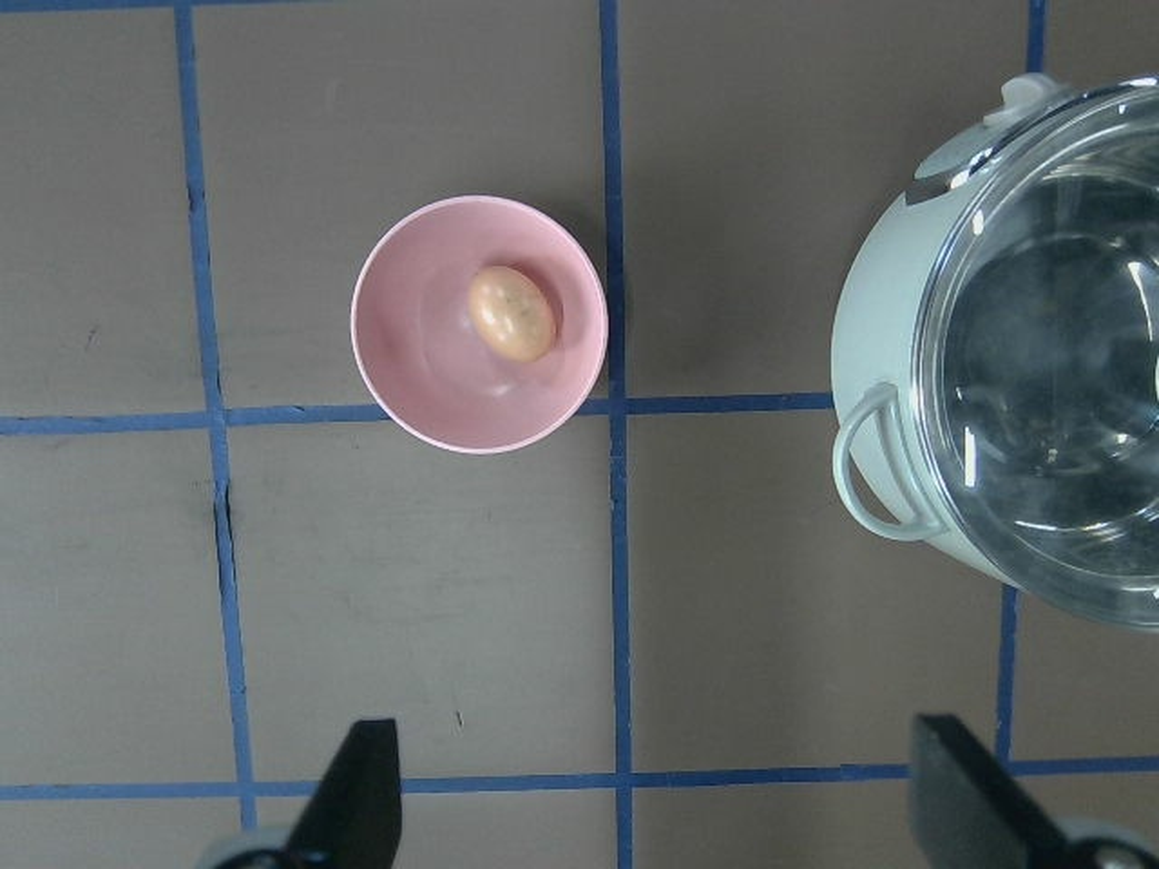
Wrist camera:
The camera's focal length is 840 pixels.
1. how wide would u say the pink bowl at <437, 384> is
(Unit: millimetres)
134 millimetres
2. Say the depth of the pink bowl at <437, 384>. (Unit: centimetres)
47.8 centimetres
